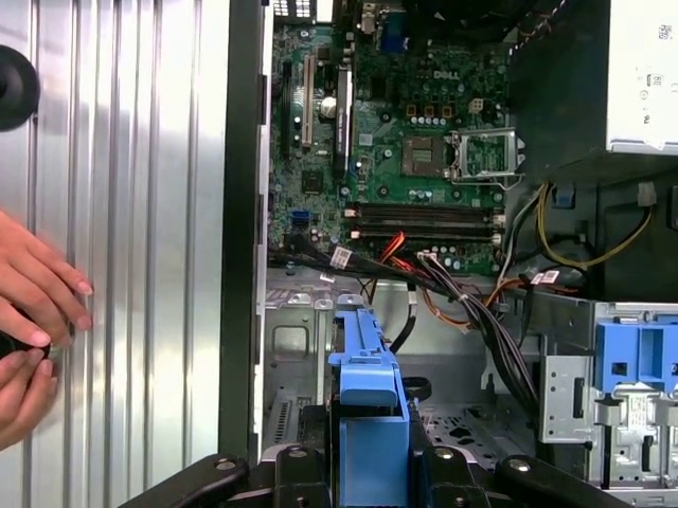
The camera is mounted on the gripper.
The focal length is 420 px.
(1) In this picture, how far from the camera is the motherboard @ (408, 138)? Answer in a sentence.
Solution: In this image, the depth of the motherboard @ (408, 138) is roughly 420 mm.
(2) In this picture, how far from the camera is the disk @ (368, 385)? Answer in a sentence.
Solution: In this image, the depth of the disk @ (368, 385) is roughly 126 mm.
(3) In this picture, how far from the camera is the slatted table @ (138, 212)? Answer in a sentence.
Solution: In this image, the depth of the slatted table @ (138, 212) is roughly 424 mm.
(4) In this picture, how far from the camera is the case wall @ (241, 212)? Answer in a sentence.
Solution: In this image, the depth of the case wall @ (241, 212) is roughly 259 mm.
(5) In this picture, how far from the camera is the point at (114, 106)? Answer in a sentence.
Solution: In this image, the depth of the point at (114, 106) is roughly 422 mm.
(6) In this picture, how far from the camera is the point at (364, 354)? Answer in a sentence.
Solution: In this image, the depth of the point at (364, 354) is roughly 150 mm.
